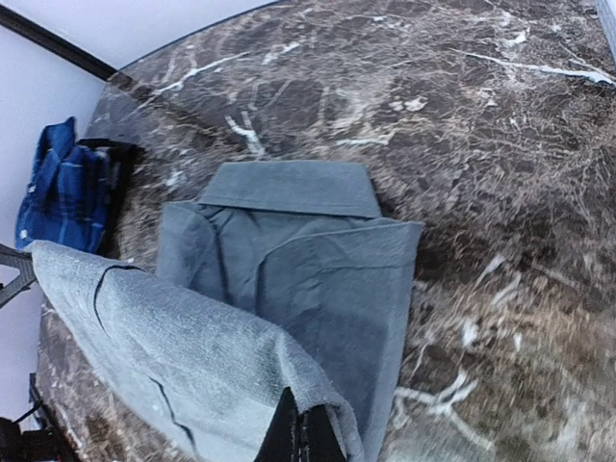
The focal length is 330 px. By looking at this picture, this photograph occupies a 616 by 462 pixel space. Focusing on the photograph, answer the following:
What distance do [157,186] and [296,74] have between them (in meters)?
0.21

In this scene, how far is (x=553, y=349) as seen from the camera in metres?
0.14

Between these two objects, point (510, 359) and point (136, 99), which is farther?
point (136, 99)

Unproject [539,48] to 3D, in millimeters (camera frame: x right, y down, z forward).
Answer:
(183, -139, 178)

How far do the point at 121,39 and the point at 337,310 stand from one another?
0.63m

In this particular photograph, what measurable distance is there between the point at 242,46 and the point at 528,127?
1.053 ft

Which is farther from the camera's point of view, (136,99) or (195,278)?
(136,99)

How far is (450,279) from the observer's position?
18.7cm

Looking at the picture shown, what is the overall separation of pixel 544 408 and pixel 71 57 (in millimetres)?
898

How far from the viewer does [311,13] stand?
11.98 inches

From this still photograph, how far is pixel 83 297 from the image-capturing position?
0.17 metres

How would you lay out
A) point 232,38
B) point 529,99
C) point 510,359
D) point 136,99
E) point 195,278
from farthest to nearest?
1. point 136,99
2. point 232,38
3. point 195,278
4. point 529,99
5. point 510,359

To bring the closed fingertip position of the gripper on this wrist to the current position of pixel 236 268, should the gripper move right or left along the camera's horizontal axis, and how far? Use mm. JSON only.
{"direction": "left", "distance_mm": 50}

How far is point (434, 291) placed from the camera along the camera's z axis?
19.0 cm

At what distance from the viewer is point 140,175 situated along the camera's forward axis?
39.5 cm

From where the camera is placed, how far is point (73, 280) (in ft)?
0.56

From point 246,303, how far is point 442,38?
0.27m

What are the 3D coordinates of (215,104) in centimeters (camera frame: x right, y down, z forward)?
(-9.5, -14.3, 34.5)

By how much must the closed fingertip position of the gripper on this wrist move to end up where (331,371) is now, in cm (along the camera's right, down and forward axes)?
(2.1, 3.9, 10.8)

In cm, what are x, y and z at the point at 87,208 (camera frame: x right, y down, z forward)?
(-27.4, -3.0, 36.5)

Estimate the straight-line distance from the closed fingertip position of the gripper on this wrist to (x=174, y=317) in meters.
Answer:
0.07

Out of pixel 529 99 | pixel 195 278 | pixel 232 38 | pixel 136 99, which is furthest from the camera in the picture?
pixel 136 99

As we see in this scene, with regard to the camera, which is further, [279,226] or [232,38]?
[232,38]

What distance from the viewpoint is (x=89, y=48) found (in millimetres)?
537

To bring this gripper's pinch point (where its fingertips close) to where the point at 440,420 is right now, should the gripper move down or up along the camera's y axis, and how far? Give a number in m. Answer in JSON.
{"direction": "down", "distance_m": 0.064}

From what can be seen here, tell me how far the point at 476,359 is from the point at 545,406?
0.06 metres

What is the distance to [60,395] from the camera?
0.43 m
